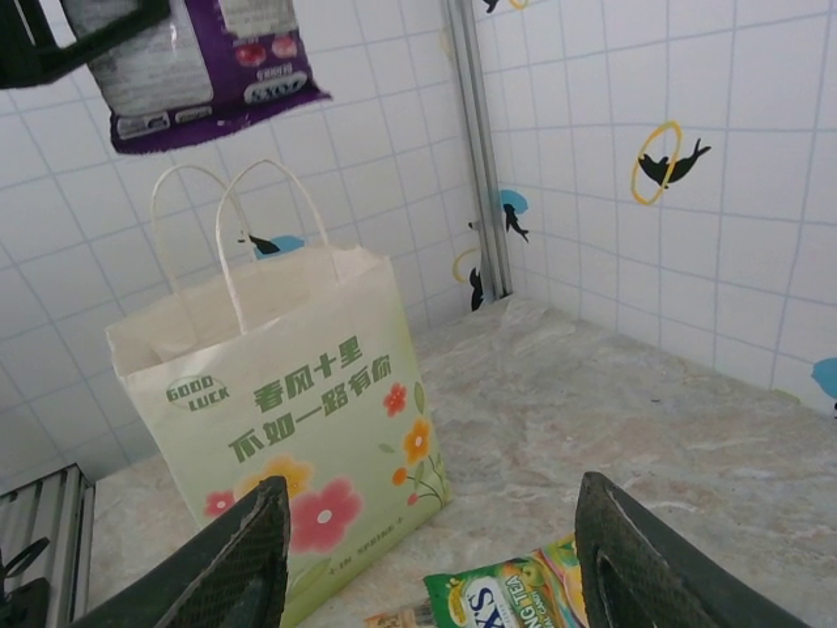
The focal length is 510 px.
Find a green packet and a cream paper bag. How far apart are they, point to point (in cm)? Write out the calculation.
Green packet: at (530, 592), depth ≈ 37.9 cm
Cream paper bag: at (275, 366), depth ≈ 33.8 cm
Difference in the image plane ≈ 24.7 cm
Depth difference = 37.9 - 33.8 = 4.1 cm
Distance = √(difference in the image plane² + depth difference²) = √(24.7² + 4.1²) = 25.0 cm
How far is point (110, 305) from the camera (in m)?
0.672
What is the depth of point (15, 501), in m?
0.659
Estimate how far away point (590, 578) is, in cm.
8.6
